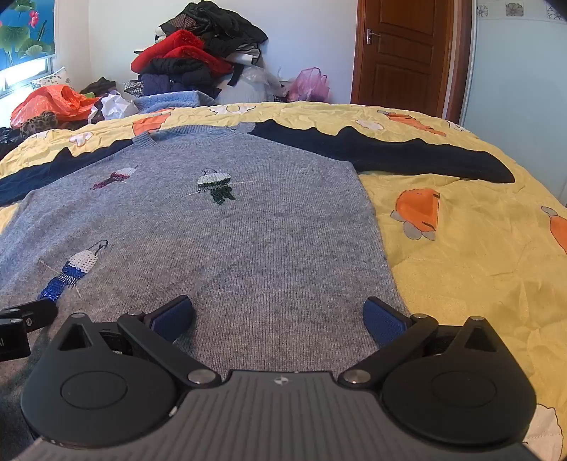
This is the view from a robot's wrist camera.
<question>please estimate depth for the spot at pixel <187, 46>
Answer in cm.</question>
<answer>124.6 cm</answer>
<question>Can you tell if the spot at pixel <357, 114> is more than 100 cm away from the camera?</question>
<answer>nope</answer>
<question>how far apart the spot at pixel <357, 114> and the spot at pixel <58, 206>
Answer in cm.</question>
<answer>57.9 cm</answer>
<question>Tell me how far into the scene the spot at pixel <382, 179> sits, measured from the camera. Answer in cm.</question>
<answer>27.5 cm</answer>
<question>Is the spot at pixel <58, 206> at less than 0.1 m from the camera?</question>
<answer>nope</answer>
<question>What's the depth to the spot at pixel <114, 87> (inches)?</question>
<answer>78.7 in</answer>
